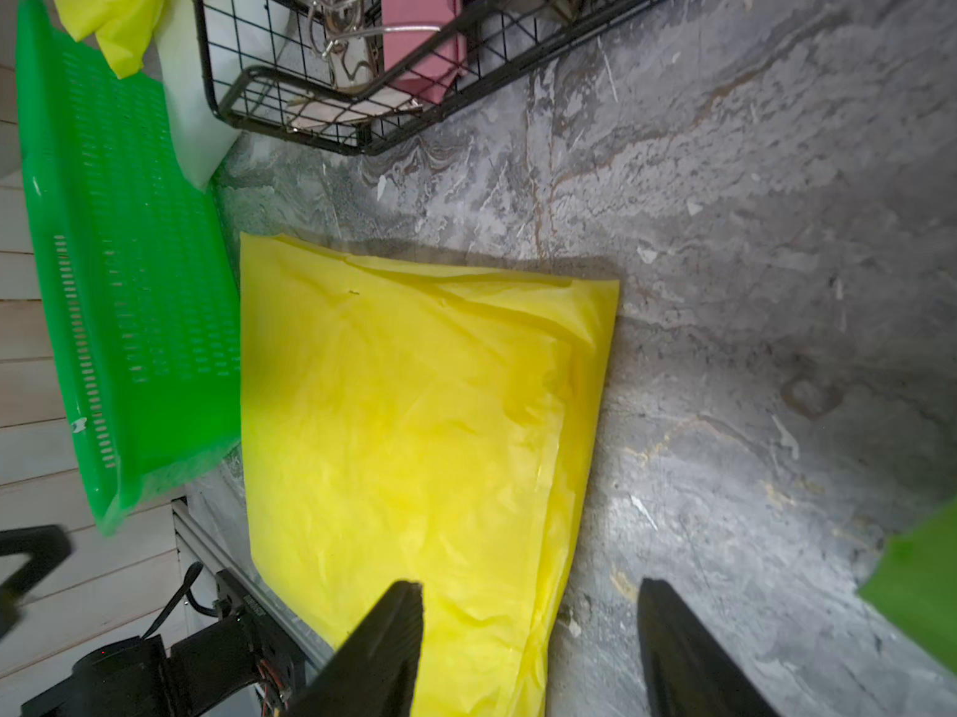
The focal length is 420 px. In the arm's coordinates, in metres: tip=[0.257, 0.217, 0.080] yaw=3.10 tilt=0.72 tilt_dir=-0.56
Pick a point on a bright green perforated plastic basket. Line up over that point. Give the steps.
Bright green perforated plastic basket: pixel (134, 273)
Going straight down, the gripper lands at: (658, 497)
Offset right in the picture ~ -0.341 m
Offset up in the picture ~ 0.082 m
Picture right, in the arm's axes = (cos(yaw), sin(yaw)) = (cos(3.10), sin(3.10)) = (-0.999, 0.042)
Picture up, in the arm's axes = (-sin(yaw), cos(yaw)) = (-0.042, -0.999)
Move = offset right * picture right + offset up * picture up = -0.341 * (-0.999, 0.042) + 0.082 * (-0.042, -0.999) = (0.337, -0.096) m
Target = tip + move = (0.257, 0.217) + (0.337, -0.096) = (0.594, 0.121) m
Length of the move = sqrt(0.337**2 + (-0.096)**2) = 0.350 m
Lined up to begin with (within 0.02 m)? 0.350 >= 0.02, so no
